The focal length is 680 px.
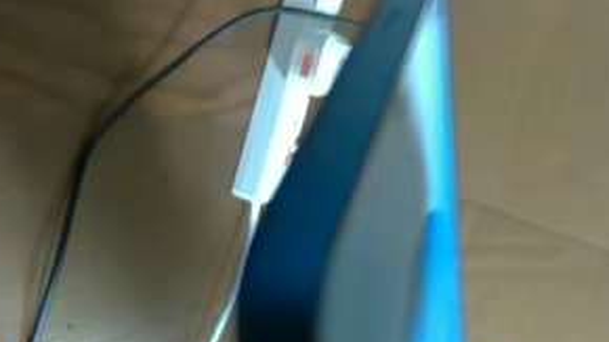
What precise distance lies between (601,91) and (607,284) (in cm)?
24.8

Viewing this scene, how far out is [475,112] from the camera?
0.907m

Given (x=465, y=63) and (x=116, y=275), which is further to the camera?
(x=465, y=63)

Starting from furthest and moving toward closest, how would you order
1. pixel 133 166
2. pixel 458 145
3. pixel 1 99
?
pixel 458 145
pixel 133 166
pixel 1 99

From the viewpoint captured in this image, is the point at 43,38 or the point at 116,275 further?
the point at 116,275

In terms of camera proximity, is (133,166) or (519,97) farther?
(519,97)

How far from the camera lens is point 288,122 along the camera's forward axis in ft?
1.867

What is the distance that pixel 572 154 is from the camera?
0.854 metres

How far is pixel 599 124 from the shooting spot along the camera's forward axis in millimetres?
839

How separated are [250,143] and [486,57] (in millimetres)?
464

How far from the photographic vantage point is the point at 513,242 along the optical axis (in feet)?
2.911

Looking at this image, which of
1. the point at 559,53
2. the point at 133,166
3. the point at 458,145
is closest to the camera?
the point at 133,166

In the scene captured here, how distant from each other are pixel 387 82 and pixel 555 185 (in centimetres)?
84.7

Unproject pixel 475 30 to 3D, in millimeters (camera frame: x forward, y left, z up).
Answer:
(907, -233, 191)

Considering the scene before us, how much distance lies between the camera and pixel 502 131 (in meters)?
0.892

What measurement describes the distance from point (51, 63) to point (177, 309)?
26.5 cm

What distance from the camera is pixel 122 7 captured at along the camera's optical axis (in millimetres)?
377

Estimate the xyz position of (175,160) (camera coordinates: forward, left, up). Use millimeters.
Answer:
(475, 86, 7)

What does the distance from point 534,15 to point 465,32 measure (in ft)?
0.309

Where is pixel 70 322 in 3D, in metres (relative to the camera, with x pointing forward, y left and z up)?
(0.427, 0.140, -0.091)

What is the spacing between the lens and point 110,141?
15.90 inches

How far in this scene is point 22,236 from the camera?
364mm

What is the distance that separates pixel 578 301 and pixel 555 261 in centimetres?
5.9
